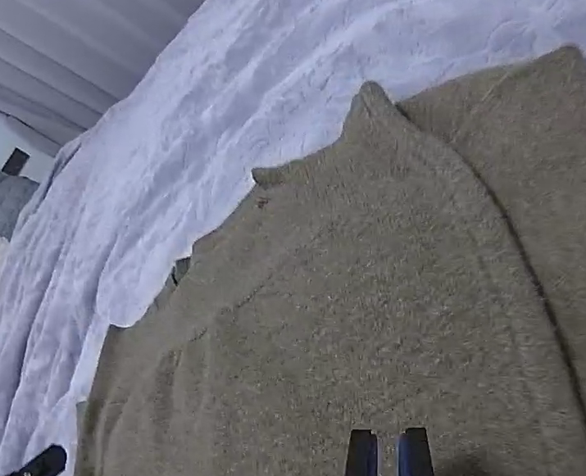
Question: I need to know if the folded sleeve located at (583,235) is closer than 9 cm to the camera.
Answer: No.

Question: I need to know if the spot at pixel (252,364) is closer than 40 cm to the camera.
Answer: Yes.

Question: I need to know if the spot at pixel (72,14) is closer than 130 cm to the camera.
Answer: No.

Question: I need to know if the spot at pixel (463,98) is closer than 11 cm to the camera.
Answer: No.

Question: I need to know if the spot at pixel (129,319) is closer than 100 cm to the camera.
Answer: Yes.

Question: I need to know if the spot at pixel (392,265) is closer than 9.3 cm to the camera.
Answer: No.

